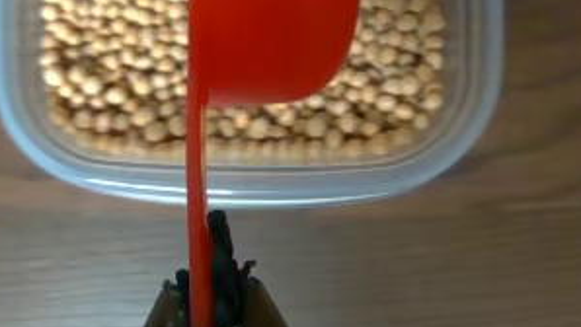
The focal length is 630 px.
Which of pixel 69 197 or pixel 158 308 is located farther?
pixel 69 197

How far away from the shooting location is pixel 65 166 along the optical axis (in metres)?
0.195

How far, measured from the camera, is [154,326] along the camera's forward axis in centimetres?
8.3

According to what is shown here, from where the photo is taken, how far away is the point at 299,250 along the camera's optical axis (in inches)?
10.72

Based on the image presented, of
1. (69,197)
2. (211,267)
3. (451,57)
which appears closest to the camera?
(211,267)

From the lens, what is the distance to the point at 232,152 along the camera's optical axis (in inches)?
8.50

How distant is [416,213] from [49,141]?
0.151 meters

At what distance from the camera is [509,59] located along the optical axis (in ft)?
0.881

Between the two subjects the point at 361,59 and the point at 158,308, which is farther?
the point at 361,59

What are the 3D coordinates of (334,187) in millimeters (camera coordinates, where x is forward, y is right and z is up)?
(204, 13, -7)

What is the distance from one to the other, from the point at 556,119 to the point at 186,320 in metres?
0.224

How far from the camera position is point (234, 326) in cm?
7.8

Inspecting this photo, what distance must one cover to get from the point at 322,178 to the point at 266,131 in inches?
1.07

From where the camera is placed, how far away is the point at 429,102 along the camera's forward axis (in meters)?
0.214

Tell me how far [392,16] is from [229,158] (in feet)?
0.240

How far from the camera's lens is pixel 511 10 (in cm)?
26.7

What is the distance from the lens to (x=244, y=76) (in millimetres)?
108

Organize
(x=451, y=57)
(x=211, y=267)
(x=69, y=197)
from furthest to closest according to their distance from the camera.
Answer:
(x=69, y=197) → (x=451, y=57) → (x=211, y=267)

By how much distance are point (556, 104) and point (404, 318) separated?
10.6 centimetres

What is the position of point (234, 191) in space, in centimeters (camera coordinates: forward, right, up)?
(20.5, -1.8, -0.9)

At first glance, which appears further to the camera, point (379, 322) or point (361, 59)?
point (379, 322)

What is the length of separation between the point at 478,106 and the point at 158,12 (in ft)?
0.349

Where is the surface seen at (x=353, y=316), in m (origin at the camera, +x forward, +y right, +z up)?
(0.275, 0.025, -0.063)
